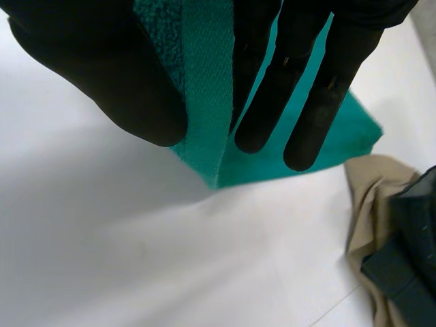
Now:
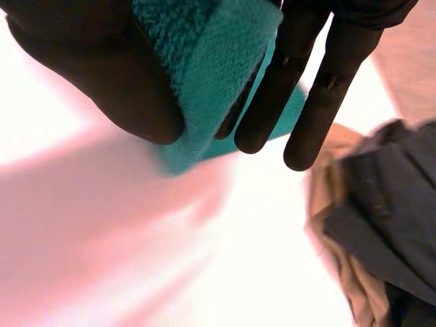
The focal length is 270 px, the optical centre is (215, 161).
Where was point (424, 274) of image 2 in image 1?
out of view
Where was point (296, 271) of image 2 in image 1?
[326, 306]
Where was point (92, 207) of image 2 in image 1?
[138, 215]
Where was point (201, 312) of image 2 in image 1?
out of view
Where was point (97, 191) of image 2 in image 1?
[144, 200]
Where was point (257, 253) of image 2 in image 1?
[288, 282]
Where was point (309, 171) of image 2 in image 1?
[352, 203]
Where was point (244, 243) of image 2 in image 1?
[277, 269]
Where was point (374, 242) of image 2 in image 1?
[419, 294]
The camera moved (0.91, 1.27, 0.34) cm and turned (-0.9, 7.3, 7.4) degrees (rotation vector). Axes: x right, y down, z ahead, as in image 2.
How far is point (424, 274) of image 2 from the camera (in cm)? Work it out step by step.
In image 1: out of view, so can't triangulate
Estimated depth: about 21.4 cm
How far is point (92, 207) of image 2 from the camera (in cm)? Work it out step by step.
In image 1: (138, 215)
Lens distortion: small
Corrected for the turn = (138, 215) rotated by (0.9, -7.3, -7.4) degrees = (107, 225)
Disparity in y = 225 - 207 = 18 px
Pixels from centre = 225 - 161 = 64 px
Depth = (focal length * move down - pixels from centre * move ahead) / disparity = (270 * 1.27 - 64 * 0.34) / 18 = (342.9 - 21.76) / 18 = 321.14 / 18 = 17.8 cm
